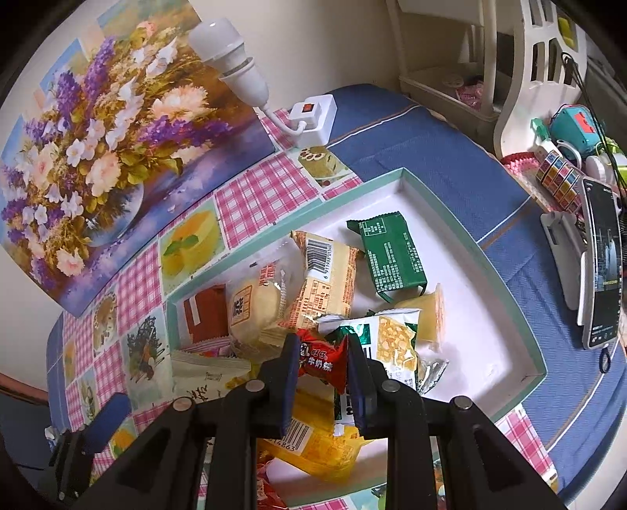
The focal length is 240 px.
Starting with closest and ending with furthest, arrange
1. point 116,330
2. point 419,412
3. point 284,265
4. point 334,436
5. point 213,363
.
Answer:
1. point 419,412
2. point 334,436
3. point 213,363
4. point 284,265
5. point 116,330

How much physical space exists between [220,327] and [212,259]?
4.22 inches

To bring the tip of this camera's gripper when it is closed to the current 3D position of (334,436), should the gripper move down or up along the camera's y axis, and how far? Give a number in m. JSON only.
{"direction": "down", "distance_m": 0.061}

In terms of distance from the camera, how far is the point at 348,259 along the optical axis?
18.5cm

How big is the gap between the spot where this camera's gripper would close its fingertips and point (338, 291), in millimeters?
48

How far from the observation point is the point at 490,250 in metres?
0.187

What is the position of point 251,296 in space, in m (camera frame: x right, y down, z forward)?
(-0.050, 0.016, 0.177)

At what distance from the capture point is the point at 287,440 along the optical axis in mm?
126

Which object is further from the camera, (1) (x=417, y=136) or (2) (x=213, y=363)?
(1) (x=417, y=136)

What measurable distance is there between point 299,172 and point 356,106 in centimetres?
18.1

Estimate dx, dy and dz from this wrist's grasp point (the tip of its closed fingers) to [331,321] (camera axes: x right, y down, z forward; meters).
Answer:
(0.007, -0.009, 0.015)

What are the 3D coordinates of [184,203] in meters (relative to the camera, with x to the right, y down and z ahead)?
(-0.210, -0.114, 0.326)

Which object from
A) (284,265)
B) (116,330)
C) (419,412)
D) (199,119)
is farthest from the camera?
(116,330)

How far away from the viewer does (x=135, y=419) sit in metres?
0.216

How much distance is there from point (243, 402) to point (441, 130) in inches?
14.68

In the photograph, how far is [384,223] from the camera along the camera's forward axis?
0.198 meters

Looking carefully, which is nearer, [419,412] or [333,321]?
[419,412]

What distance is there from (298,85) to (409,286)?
0.418 metres

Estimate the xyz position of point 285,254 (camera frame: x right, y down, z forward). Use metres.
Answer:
(-0.032, -0.021, 0.243)

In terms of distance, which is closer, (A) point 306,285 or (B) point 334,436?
(B) point 334,436

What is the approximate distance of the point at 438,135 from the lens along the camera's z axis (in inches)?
10.24

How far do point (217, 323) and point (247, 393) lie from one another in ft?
0.474

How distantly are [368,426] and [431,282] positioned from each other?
0.158 metres

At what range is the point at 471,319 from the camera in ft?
0.556

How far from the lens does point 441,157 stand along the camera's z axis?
24.4 cm

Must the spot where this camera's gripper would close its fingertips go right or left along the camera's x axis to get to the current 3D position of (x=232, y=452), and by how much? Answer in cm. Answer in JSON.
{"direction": "left", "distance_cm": 2.3}

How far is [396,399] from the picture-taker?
0.226ft
